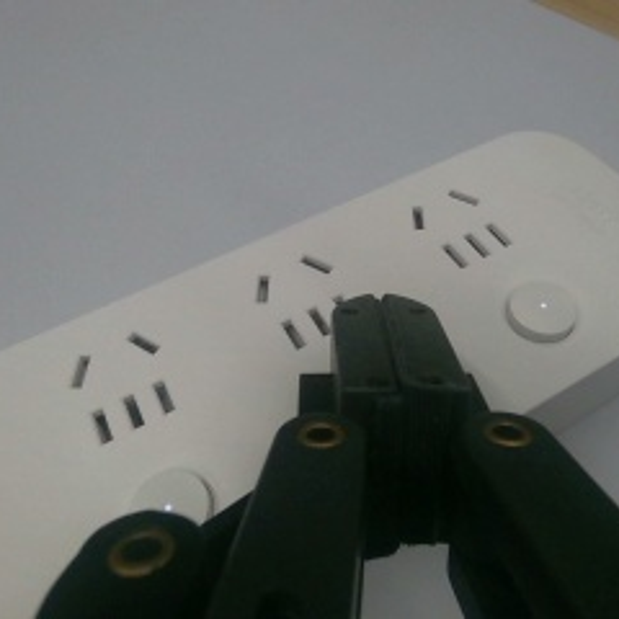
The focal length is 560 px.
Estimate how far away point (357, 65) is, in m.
0.233
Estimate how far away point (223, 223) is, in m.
0.184
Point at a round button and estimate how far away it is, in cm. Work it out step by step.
Pixel: (542, 313)
Edge pixels: (506, 312), (576, 312)
Size in the image = 576 - 506 = 70 px
Real size ≈ 1.5 cm
Distance = focal length · real size / size in the image = 560 · 1.5 / 70 = 12.0 cm
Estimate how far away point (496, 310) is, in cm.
12.2
